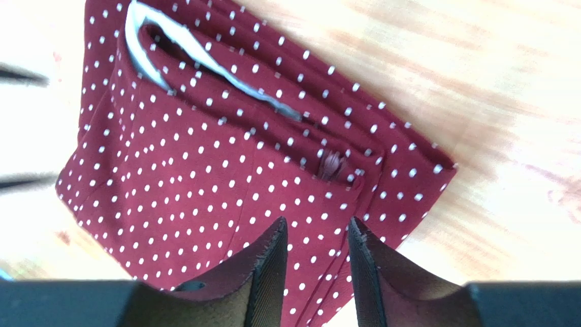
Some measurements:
left/right shift for the cloth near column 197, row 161 (meters; positive means right) = -0.081
the cloth distance from lens (meters) = 0.215
